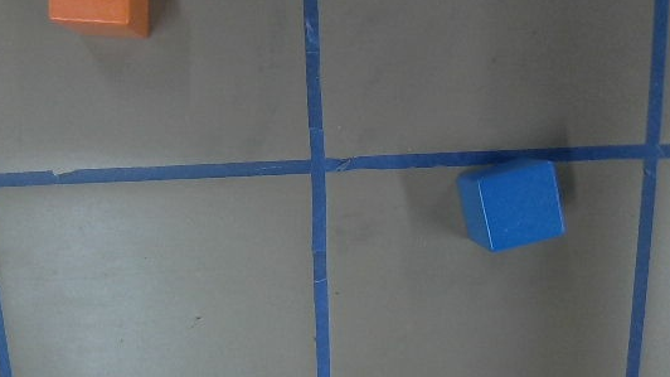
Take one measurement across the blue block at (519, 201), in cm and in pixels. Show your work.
Physical span ≈ 6.1 cm
Edge pixels: (465, 216), (558, 192)
Span in the image = √((558 - 465)² + (216 - 192)²) = 96 px
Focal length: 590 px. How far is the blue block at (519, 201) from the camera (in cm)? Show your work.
Distance = focal length · physical span / span in the image = 590 · 6.1 / 96 = 37.5 cm
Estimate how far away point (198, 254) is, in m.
0.431
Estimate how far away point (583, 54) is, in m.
0.400
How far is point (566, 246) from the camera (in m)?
0.427
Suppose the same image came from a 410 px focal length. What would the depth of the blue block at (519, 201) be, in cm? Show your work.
Distance = focal length · physical span / span in the image = 410 · 6.1 / 96 = 26.1 cm
